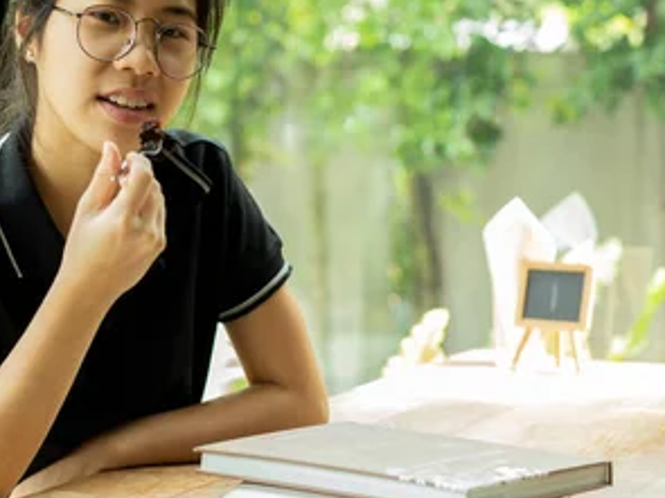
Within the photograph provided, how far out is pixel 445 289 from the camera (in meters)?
3.12

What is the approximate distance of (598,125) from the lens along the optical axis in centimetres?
301

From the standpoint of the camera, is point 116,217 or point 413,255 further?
point 413,255

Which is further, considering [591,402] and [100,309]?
[591,402]

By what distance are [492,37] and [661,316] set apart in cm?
61

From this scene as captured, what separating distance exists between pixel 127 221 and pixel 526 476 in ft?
1.64

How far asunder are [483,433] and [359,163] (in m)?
1.26

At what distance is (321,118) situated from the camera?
10.3ft

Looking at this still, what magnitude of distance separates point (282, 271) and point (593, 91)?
1178 millimetres

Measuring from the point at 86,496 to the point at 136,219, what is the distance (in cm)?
28

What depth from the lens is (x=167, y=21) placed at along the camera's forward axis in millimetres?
1823

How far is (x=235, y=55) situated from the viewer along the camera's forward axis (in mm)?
3181

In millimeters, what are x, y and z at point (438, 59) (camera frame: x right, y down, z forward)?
(202, -361, 3084)

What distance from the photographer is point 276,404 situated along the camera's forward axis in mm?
1895

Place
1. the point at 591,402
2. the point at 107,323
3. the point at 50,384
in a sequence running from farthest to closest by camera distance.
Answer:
the point at 591,402, the point at 107,323, the point at 50,384

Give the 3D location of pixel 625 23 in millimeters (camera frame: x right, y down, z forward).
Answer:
(534, -412, 2969)

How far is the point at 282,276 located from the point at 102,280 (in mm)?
456

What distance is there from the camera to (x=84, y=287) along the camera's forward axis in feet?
5.16

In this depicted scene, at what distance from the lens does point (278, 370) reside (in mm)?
1943

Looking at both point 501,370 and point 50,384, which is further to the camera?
point 501,370

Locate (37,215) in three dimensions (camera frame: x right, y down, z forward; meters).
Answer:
(-0.33, -0.04, 1.76)

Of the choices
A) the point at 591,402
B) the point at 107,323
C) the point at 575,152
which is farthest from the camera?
the point at 575,152

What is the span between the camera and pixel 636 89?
9.78ft
